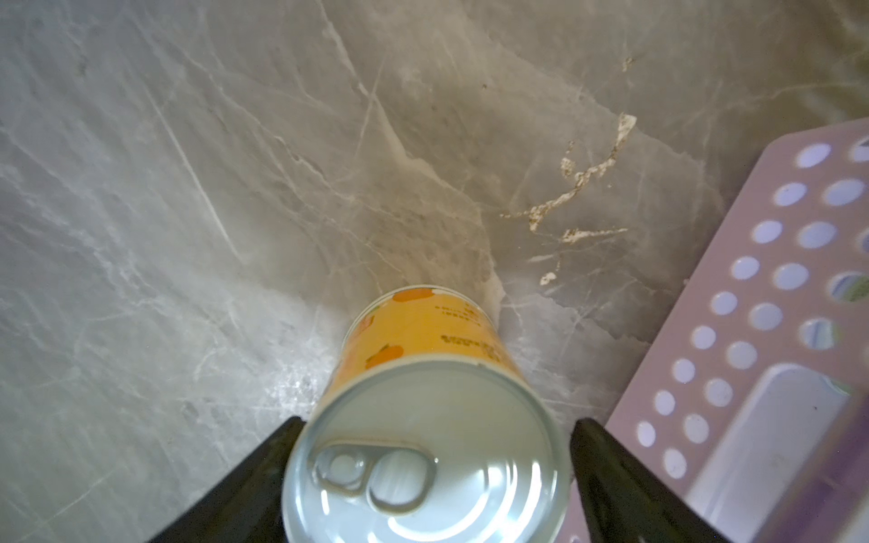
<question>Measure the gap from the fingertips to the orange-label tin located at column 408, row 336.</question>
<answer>~3 cm</answer>
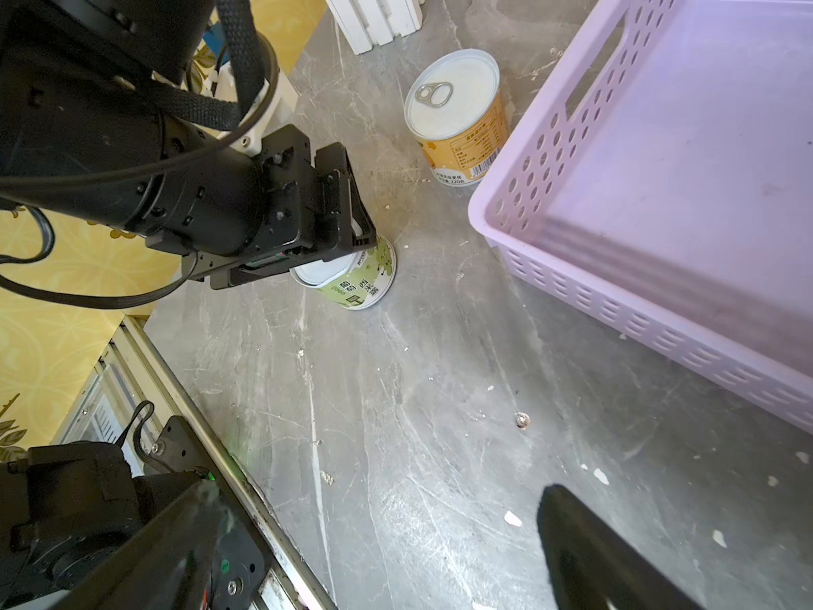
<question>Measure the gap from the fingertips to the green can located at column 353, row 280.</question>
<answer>~20 cm</answer>
